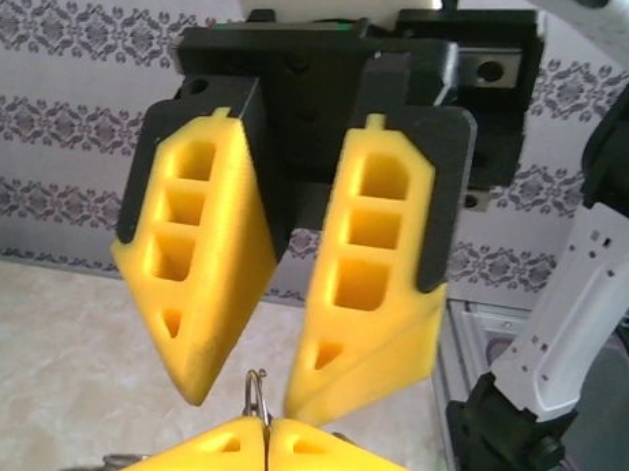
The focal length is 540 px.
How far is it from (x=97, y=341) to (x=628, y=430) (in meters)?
0.673

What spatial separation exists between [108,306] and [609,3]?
67.4cm

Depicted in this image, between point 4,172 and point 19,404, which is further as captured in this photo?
point 4,172

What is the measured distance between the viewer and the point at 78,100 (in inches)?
28.22

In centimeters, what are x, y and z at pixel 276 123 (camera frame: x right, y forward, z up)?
(-1.1, 14.9, 3.1)

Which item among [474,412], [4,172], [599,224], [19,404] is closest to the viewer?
[599,224]

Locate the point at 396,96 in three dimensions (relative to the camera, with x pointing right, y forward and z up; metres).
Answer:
(0.017, 0.118, 0.030)

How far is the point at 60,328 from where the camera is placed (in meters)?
0.684

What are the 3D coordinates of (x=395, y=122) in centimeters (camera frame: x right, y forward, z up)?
(1.7, 11.6, 2.4)

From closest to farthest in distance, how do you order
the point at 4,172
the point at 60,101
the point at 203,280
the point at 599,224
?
the point at 203,280, the point at 599,224, the point at 60,101, the point at 4,172

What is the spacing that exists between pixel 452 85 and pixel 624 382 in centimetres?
77.2

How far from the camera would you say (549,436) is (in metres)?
0.502

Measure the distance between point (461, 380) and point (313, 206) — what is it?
60.8 centimetres

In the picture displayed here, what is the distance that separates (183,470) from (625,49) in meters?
0.303

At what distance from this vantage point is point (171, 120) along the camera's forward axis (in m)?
0.128

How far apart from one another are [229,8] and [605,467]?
69.0 centimetres

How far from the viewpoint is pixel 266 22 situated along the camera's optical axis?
140mm

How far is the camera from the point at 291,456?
7.6 centimetres

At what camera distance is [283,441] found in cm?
8.0

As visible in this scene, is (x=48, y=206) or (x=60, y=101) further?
(x=48, y=206)

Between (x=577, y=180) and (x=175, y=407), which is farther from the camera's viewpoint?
(x=577, y=180)

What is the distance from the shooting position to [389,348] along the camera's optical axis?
106 mm

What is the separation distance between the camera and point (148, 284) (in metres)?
0.115
